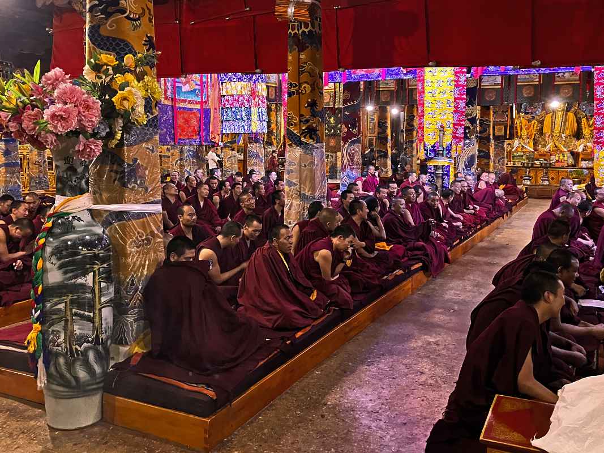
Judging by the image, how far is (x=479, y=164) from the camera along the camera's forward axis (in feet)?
61.2

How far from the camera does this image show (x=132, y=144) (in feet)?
13.0

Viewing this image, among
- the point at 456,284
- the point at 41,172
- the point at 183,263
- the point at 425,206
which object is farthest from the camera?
the point at 41,172

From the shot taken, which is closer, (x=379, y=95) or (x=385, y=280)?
(x=385, y=280)

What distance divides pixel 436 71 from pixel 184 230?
384 inches

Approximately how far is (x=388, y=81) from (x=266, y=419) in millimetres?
18018

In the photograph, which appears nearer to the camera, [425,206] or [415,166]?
[425,206]

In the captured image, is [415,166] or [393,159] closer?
[415,166]

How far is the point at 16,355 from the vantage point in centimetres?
403

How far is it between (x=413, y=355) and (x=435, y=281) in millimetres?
2903

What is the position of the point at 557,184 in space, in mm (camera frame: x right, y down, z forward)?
(8579, -1395, 19739)

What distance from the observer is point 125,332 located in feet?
13.0

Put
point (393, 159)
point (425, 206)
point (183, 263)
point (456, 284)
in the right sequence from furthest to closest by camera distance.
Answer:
point (393, 159) > point (425, 206) > point (456, 284) > point (183, 263)

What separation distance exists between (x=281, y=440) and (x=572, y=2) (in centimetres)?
530

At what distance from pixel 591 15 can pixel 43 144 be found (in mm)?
5496

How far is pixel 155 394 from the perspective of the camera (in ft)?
11.6

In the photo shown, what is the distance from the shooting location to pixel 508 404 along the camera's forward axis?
2.85m

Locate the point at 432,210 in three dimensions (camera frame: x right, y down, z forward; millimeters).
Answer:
(2091, -249, 9388)

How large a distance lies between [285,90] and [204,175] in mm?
5399

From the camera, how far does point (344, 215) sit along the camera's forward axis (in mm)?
7903

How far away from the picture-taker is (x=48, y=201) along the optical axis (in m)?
9.89

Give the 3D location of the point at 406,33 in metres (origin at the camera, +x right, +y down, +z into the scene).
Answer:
(1.22, -2.25, 6.84)

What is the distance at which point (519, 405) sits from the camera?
283 centimetres
